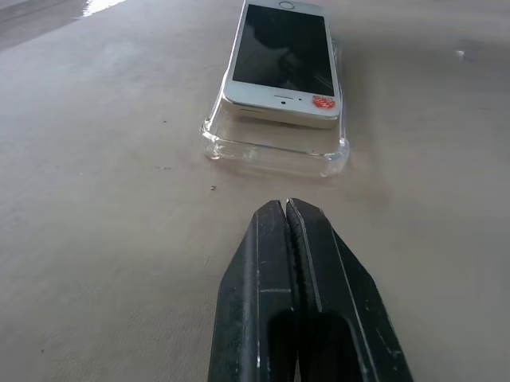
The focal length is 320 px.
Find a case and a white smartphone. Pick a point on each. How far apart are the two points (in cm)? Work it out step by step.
Case: pixel (259, 143), depth ~ 13.3 cm
White smartphone: pixel (280, 77), depth ~ 14.7 cm
Offset across the image ~ 3.5 cm
Depth offset = 14.7 - 13.3 = 1.4 cm
Distance = sqrt(offset across the image**2 + depth offset**2) = sqrt(3.5**2 + 1.4**2) = 3.8 cm
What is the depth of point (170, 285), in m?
0.091
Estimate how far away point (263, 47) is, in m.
0.162
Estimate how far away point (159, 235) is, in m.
0.101
